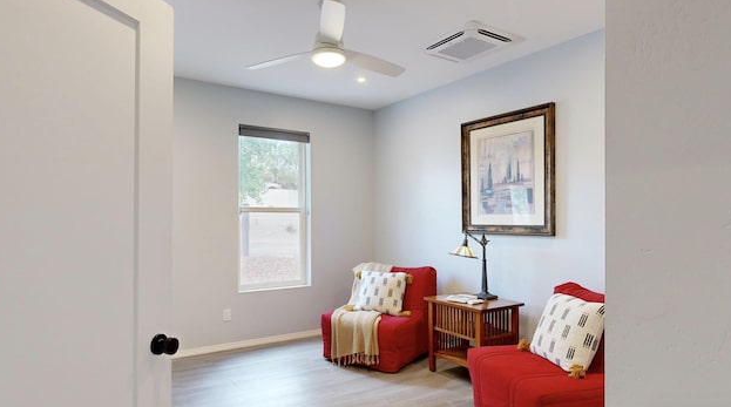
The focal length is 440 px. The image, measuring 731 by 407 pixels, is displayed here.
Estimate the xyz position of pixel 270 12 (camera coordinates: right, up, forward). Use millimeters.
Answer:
(-584, 1174, 2714)

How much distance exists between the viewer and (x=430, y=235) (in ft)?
14.5

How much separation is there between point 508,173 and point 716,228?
9.68 ft

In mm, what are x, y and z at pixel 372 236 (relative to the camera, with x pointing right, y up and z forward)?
(82, -387, 5215)

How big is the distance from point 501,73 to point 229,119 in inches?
99.9

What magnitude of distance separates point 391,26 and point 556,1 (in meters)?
1.00

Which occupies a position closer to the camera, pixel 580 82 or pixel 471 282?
pixel 580 82

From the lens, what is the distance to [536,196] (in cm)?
339

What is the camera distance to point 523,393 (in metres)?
2.21

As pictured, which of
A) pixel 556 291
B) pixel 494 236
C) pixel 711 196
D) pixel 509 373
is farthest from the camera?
pixel 494 236

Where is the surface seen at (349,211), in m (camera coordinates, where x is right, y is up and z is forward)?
(-0.19, -0.09, 5.03)

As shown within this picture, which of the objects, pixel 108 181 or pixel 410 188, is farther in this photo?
pixel 410 188

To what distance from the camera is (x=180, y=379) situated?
3416mm

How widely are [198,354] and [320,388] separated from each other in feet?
4.72

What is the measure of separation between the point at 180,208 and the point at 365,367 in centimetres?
216

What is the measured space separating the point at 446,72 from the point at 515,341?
2.30 metres

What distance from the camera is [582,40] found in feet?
10.1

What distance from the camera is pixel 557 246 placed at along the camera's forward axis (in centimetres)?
326

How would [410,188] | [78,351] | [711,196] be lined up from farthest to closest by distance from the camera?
[410,188] → [78,351] → [711,196]

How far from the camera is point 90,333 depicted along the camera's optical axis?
108 cm

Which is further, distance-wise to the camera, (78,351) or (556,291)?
(556,291)

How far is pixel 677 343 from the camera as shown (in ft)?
2.51

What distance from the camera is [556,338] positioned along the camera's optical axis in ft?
8.31
